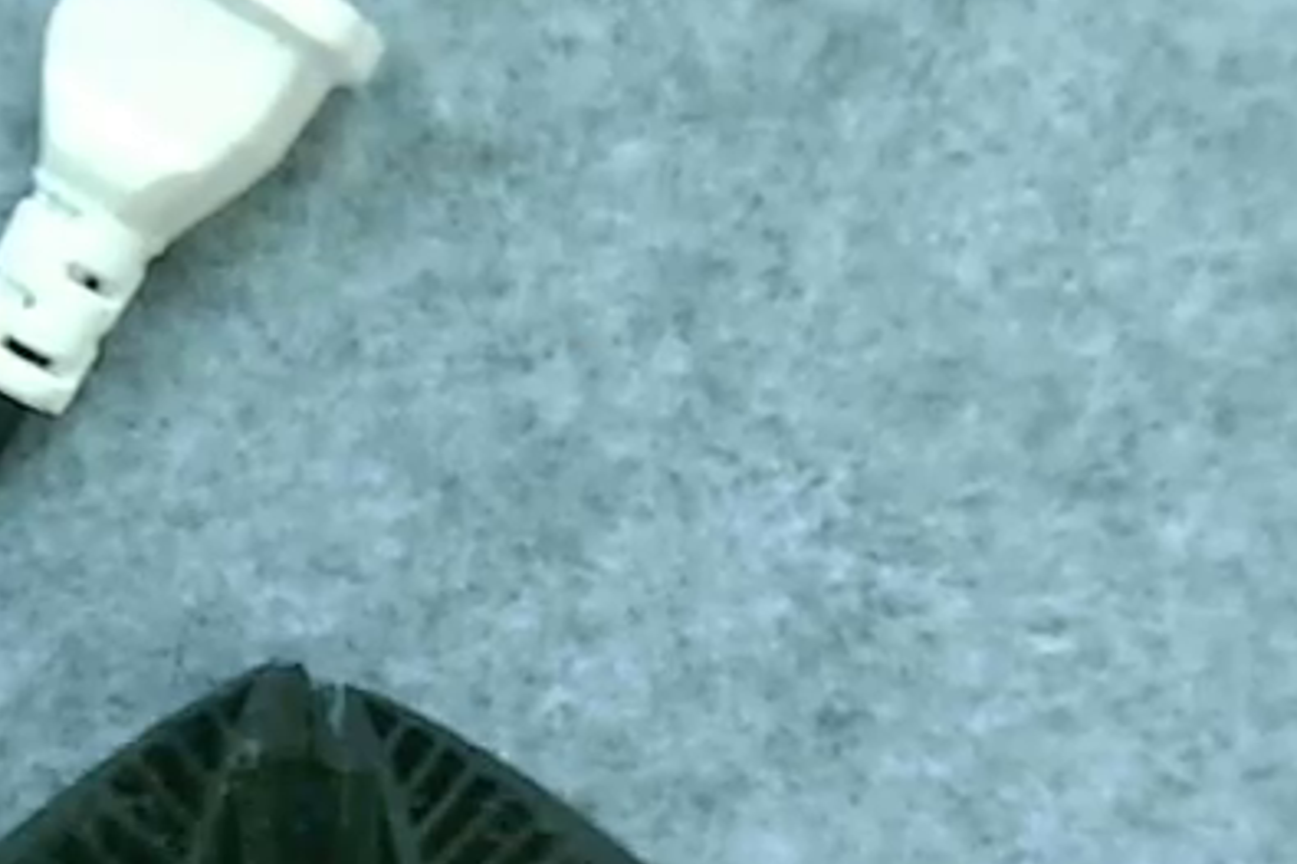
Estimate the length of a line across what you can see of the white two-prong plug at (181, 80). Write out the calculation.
Actual size ≈ 2.0 cm
Edge pixels: (47, 45), (311, 114)
Size in pixels = sqrt((311 - 47)^2 + (114 - 45)^2) = 273 px
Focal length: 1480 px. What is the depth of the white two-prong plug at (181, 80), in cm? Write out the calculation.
Distance from the camera = focal length * actual size / size in pixels = 1480 * 2.0 / 273 = 10.8 cm
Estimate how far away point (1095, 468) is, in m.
0.12
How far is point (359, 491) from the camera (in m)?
0.12
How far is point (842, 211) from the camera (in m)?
0.12
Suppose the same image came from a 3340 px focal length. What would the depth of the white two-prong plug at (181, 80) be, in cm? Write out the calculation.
Distance from the camera = focal length * actual size / size in pixels = 3340 * 2.0 / 273 = 24.5 cm
